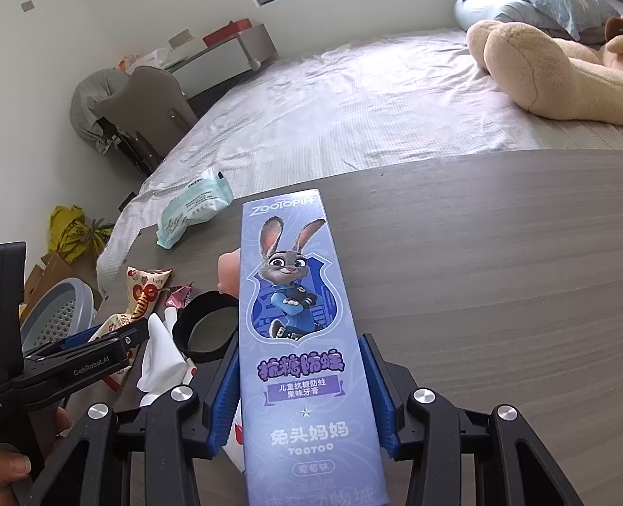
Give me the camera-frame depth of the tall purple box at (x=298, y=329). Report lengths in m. 0.102 m
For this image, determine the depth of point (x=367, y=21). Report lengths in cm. 118.9 cm
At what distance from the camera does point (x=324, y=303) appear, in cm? 10.8 cm
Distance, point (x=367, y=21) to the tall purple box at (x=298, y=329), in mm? 1718 mm
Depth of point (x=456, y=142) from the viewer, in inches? 15.7 in
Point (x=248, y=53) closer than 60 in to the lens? yep
